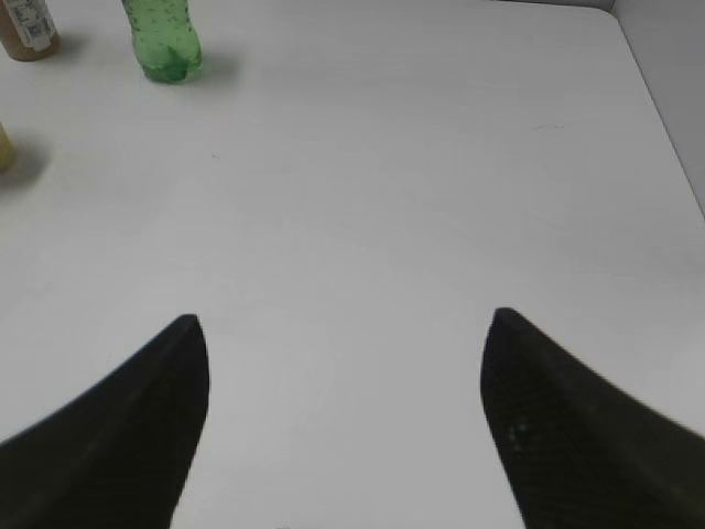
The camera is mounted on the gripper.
- closer to camera (point (551, 165) vs point (394, 418)): point (394, 418)
- depth at point (640, 90) (metres): 0.54
- front-most of point (334, 117), point (360, 471): point (360, 471)
- more distant of point (603, 15) / point (299, 441): point (603, 15)
- spatial distance point (640, 90) to point (394, 418) (metres): 0.42
